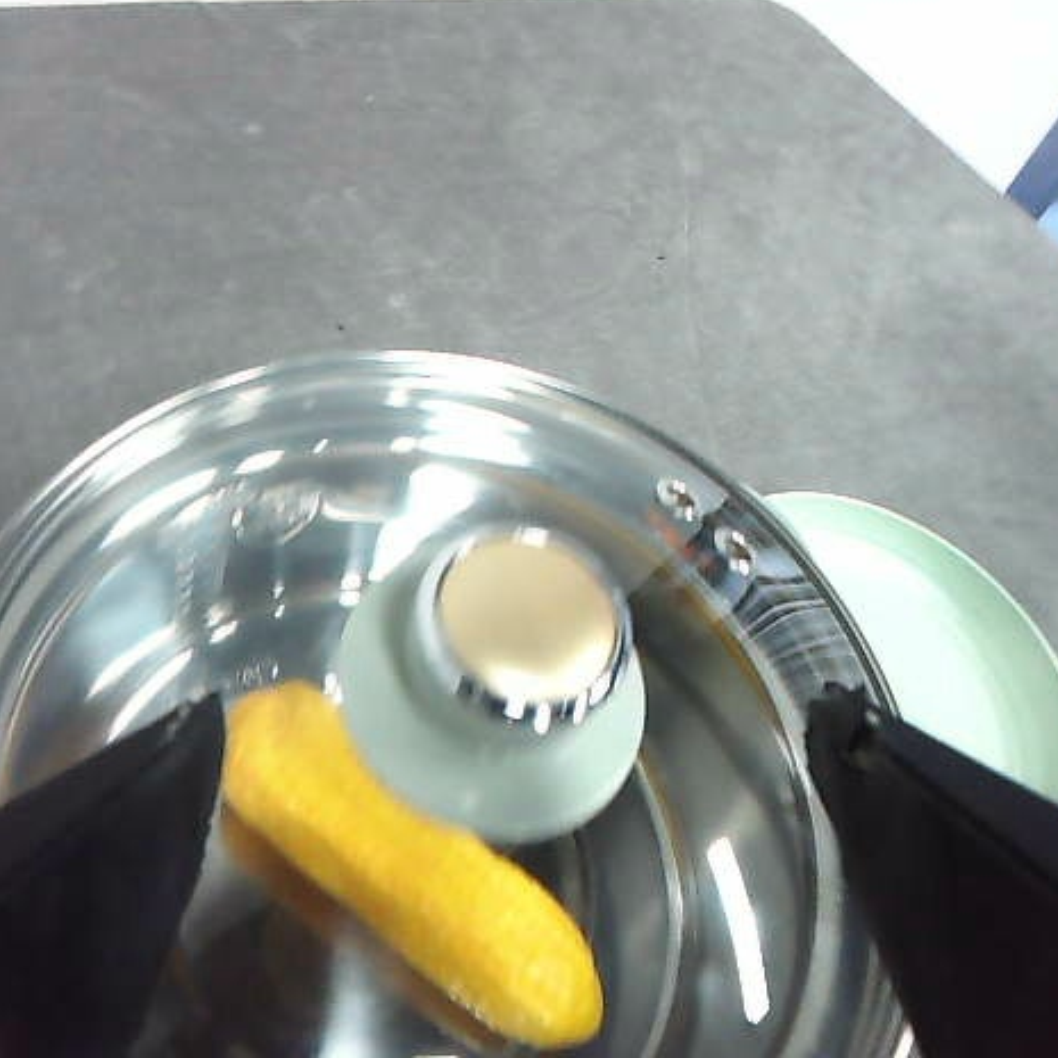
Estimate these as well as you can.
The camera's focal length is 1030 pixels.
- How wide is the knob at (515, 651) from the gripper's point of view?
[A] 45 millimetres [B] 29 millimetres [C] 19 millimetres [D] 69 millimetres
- [A]
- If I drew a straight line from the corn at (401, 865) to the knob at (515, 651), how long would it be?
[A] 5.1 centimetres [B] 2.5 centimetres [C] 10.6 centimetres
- [C]
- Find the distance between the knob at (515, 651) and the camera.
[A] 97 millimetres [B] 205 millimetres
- [B]
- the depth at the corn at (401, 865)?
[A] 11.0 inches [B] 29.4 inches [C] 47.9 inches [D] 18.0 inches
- [A]
